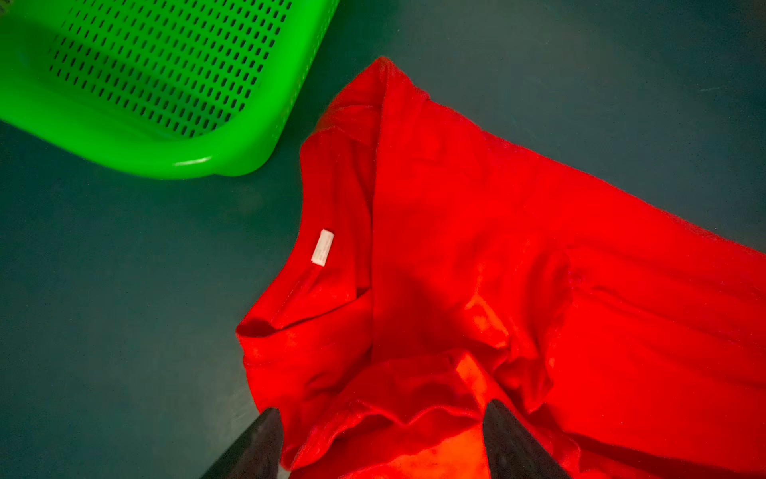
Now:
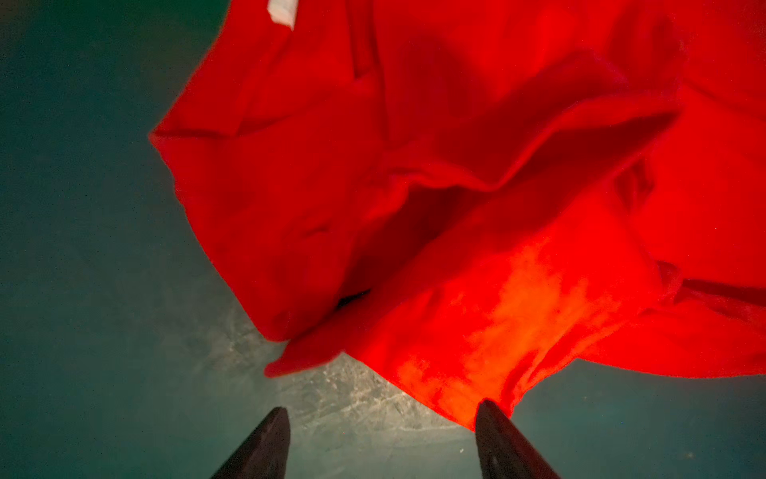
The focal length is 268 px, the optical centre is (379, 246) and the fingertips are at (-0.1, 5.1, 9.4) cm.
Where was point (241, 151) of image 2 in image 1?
[284, 342]
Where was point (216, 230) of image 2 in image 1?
[263, 391]
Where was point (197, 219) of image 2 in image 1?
[252, 384]
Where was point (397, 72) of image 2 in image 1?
[384, 293]
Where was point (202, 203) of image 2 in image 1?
[257, 374]
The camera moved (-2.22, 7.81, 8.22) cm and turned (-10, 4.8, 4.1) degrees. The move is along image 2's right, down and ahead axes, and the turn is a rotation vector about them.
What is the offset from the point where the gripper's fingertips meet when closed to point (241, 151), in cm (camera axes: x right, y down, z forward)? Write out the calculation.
Match in image 1: (284, 342)
Lens distortion: small, but non-square pixels can throw off triangulation
Estimated depth ≈ 12.2 cm
Right of the camera ≈ -6.3 cm
Down from the camera ≈ -4.1 cm
Offset = (right, down, depth) − fingertips = (-6.3, -4.1, 12.2) − (-0.1, 5.1, 9.4) = (-6.2, -9.2, 2.8) cm
Would closing now pinch that exact spot? no
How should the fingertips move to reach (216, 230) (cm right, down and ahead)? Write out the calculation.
Match in image 1: (263, 391)
Lens distortion: small, but non-square pixels can throw off triangulation
Estimated depth ≈ 12.3 cm
Right of the camera = (x − centre x) × depth ÷ focal length = (216 − 379) × 12.3 ÷ 268 = -7.5 cm
Down from the camera = (y − centre y) × depth ÷ focal length = (230 − 246) × 12.3 ÷ 268 = -0.7 cm
Offset = (right, down, depth) − fingertips = (-7.5, -0.7, 12.3) − (-0.1, 5.1, 9.4) = (-7.4, -5.8, 2.9) cm
Would closing now pinch that exact spot? no
